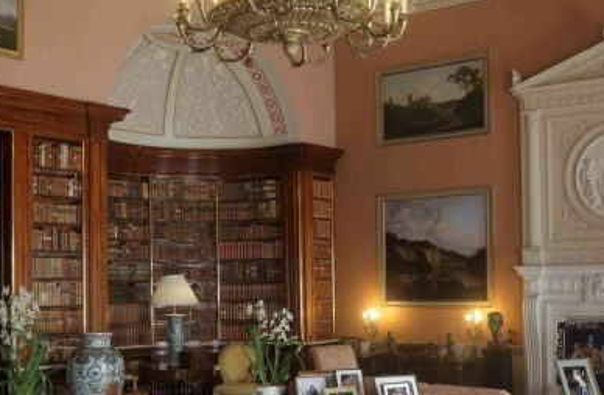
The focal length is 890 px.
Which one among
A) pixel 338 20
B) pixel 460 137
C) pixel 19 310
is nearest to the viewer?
pixel 338 20

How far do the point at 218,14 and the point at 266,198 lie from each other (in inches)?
245

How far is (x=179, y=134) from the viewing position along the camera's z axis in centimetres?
1220

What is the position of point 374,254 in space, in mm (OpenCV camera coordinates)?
(962, 760, 11821)

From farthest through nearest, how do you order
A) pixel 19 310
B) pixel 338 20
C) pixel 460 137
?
1. pixel 460 137
2. pixel 19 310
3. pixel 338 20

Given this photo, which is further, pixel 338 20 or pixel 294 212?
pixel 294 212

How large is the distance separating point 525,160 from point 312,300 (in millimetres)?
3245

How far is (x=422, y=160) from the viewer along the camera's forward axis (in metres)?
11.5

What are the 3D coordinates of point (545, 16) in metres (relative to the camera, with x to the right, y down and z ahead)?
(2.83, -2.09, 10.56)

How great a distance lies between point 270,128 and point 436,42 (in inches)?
96.4

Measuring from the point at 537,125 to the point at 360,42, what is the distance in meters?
3.81

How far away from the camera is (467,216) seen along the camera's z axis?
36.1ft

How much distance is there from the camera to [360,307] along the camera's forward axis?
39.0ft

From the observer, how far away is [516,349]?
1038 cm

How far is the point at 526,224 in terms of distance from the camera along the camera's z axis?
10.4m

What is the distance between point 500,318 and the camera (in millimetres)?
10436

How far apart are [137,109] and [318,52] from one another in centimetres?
255

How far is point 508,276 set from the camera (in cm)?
1066

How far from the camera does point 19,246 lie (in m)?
8.46

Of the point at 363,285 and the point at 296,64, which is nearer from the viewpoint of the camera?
the point at 296,64

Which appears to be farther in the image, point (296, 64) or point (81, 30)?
point (81, 30)

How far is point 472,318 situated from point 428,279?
2.63 feet

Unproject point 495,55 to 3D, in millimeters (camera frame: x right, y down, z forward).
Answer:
(2340, -1708, 10935)
